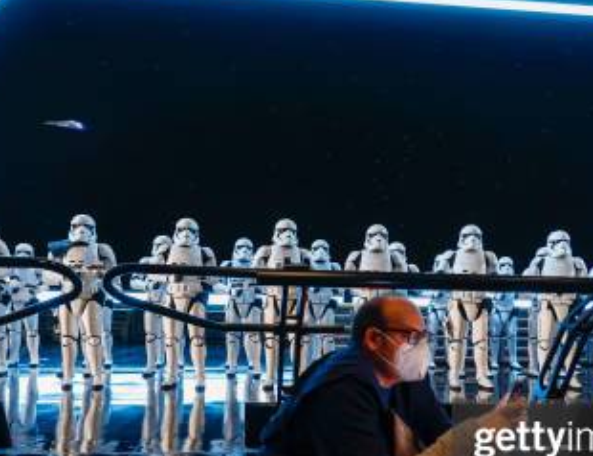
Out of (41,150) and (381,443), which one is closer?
(381,443)

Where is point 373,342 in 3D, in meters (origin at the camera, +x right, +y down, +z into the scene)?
(0.27, 0.40, 2.46)

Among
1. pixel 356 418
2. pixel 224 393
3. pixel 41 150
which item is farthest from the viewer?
pixel 41 150

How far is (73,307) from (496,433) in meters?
7.68

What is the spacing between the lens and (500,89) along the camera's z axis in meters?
16.9

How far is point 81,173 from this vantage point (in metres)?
16.4

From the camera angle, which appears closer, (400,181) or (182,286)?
(182,286)

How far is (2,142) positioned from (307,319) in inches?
365

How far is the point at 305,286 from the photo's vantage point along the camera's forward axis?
3768 mm

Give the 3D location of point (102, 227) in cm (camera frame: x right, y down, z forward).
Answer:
(-429, 2, 1651)

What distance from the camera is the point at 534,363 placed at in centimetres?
1064

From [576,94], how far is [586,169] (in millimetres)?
1744

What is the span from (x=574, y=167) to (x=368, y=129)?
16.2 ft

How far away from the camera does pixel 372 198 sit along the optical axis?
658 inches

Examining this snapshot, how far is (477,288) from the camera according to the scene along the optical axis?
3.58 m

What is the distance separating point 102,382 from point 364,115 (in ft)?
32.7

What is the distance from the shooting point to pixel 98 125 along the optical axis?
16489 millimetres

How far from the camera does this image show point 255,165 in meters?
16.8

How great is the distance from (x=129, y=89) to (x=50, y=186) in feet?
9.00

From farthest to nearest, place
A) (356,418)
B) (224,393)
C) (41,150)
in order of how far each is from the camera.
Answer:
(41,150) → (224,393) → (356,418)

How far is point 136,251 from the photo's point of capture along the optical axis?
16527 mm

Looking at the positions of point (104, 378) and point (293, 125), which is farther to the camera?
point (293, 125)

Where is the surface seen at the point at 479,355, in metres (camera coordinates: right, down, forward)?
(2.57, 1.79, 9.88)
